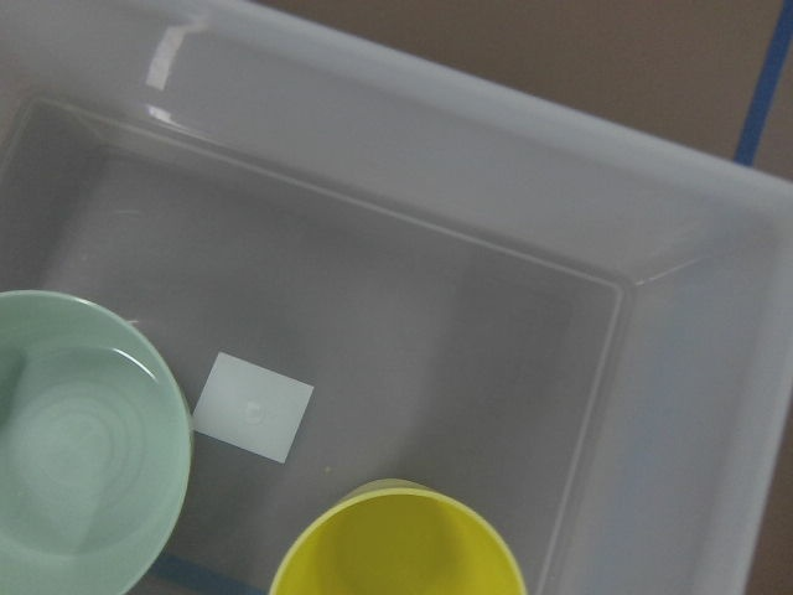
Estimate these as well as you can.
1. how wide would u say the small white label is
44 mm.
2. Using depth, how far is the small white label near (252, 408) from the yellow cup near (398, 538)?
84 mm.
